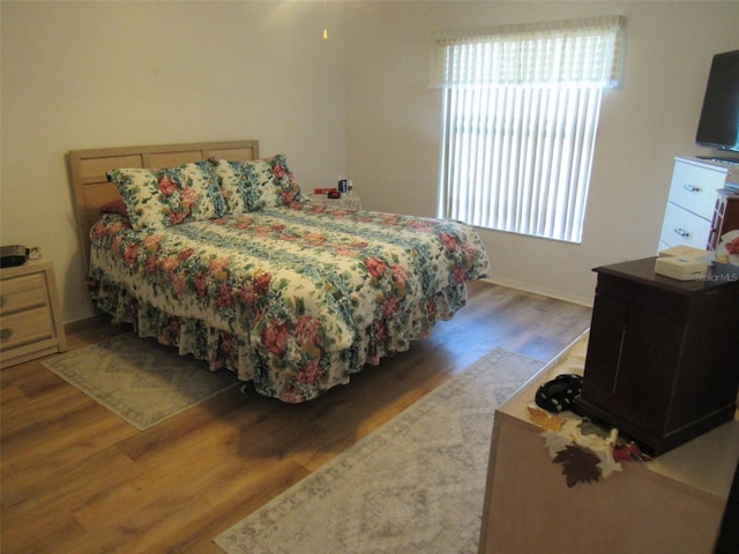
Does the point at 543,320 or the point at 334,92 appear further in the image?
the point at 334,92

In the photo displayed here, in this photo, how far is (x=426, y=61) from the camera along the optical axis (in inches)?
172

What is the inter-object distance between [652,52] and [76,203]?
3.79 m

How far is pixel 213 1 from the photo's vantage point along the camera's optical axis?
3.72m

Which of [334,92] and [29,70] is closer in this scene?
[29,70]

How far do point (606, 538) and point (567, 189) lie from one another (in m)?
3.19

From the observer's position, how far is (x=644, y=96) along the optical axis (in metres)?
3.37

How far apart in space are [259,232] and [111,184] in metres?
1.18

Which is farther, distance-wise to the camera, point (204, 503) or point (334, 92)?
point (334, 92)

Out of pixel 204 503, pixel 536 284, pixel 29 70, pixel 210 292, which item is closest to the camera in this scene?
pixel 204 503

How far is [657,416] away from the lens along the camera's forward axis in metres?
1.00

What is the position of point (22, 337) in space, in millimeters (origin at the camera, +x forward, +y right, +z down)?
(2828, -1916, 335)

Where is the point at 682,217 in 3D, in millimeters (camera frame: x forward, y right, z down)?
(2822, 1728, -328)

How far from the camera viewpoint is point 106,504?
189cm

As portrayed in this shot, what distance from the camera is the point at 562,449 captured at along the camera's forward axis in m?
1.07

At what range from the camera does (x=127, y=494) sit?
1941 millimetres

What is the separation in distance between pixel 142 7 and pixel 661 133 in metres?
3.49

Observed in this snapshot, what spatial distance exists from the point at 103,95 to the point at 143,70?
0.33m

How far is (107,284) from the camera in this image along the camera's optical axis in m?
3.23

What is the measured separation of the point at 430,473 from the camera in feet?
6.81

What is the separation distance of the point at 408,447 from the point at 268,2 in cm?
359

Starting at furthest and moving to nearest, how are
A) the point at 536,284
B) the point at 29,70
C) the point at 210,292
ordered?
the point at 536,284 → the point at 29,70 → the point at 210,292

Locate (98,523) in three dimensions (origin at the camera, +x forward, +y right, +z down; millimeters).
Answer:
(1810, -957, 871)
